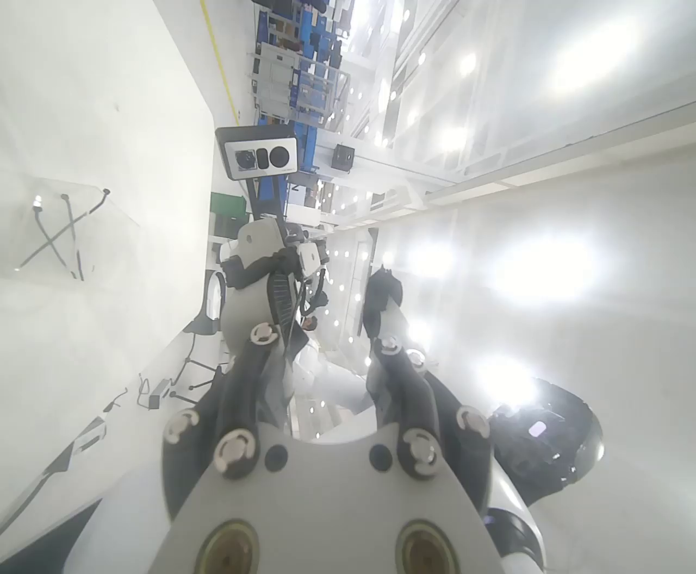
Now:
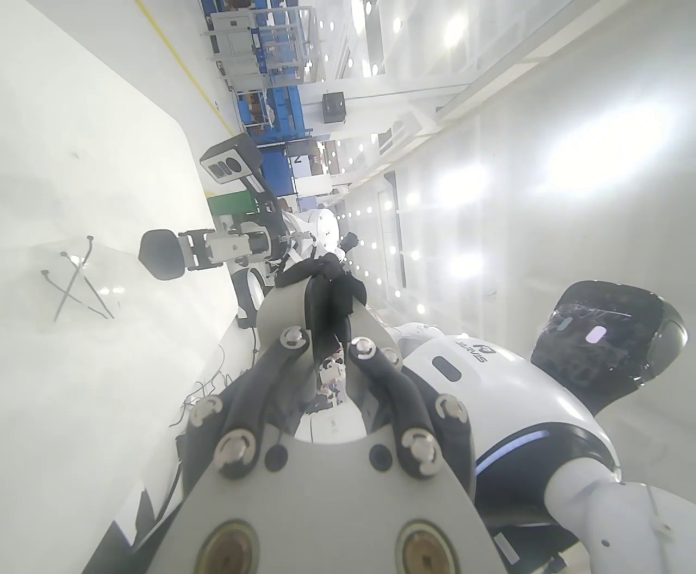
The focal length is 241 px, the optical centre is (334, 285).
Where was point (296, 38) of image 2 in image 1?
[329, 92]
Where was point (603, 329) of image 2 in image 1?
[544, 426]
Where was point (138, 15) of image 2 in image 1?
[197, 13]
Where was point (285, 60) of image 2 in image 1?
[314, 104]
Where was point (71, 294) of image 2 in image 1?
[54, 243]
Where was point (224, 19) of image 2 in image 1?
[272, 51]
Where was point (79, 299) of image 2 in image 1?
[58, 251]
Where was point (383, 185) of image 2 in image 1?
[365, 237]
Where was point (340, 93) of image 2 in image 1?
[352, 149]
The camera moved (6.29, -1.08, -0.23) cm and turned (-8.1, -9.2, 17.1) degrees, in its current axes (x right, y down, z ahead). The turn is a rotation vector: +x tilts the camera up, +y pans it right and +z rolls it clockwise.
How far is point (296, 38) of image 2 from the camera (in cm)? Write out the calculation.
In image 1: (329, 92)
Lens distortion: small
With the camera's turn undone = (329, 92) rotated by (8.1, 9.2, -17.1) degrees = (300, 37)
Shift in x = 300 - 296 = 4 px, too small to triangulate
Depth ≈ 403.3 cm
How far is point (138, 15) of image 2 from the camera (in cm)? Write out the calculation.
In image 1: (197, 13)
Lens distortion: small
With the camera's turn undone = (197, 13) rotated by (8.1, 9.2, -17.1) degrees = (146, 13)
Shift in x = 146 - 138 = 8 px, too small to triangulate
Depth ≈ 195.7 cm
